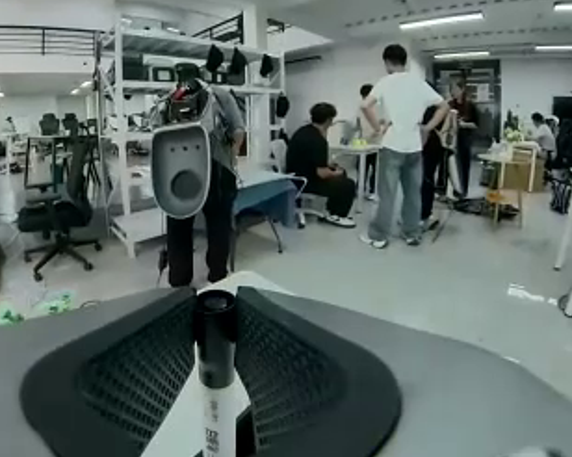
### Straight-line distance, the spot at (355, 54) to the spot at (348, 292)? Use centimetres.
Looks like 506.0 centimetres.

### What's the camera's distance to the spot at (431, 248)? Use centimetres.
About 261.7 centimetres from the camera.

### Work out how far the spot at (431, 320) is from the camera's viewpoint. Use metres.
Roughly 1.752 metres from the viewpoint.

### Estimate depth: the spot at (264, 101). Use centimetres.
Maybe 330.2 centimetres.

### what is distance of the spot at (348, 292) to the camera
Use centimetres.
The depth is 201.3 centimetres.

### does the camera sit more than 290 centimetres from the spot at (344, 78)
Yes

